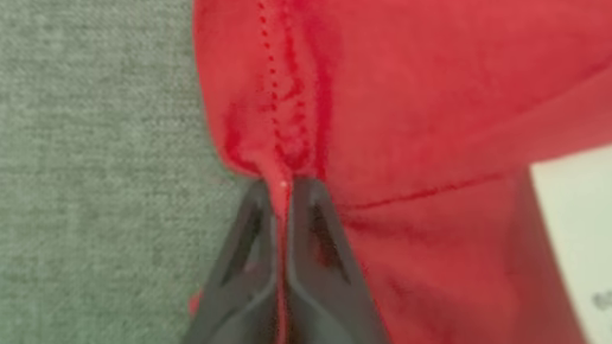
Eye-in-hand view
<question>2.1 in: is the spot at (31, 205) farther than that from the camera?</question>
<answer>yep</answer>
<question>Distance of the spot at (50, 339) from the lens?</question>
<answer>It's 3.6 in away.</answer>
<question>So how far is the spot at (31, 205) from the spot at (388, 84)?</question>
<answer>Looks like 2.7 in.</answer>
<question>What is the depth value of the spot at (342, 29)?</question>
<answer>Looks like 4.6 in.</answer>
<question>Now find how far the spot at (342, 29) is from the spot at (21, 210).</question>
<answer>Just about 2.7 in.</answer>
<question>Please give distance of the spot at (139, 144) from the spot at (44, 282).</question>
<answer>~1.1 in</answer>
